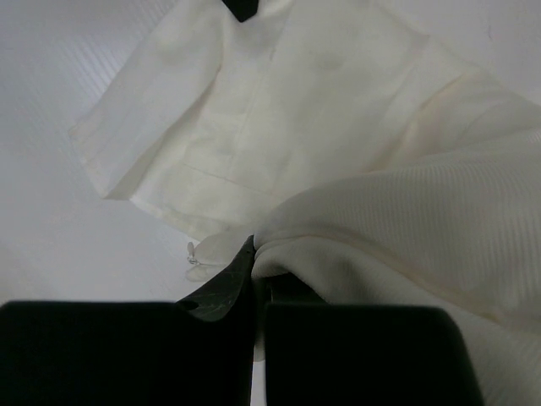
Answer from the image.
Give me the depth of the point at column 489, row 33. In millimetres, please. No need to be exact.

About 203 mm.

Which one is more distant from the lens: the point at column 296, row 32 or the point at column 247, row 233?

The point at column 247, row 233.

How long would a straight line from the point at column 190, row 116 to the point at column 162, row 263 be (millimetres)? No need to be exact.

About 129 mm.

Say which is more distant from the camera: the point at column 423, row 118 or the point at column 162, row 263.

The point at column 162, row 263.

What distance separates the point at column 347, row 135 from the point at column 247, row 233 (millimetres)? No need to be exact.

About 101 mm.

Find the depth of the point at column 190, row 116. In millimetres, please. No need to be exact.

About 227 mm.

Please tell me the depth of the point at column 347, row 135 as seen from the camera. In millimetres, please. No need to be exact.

About 224 mm.

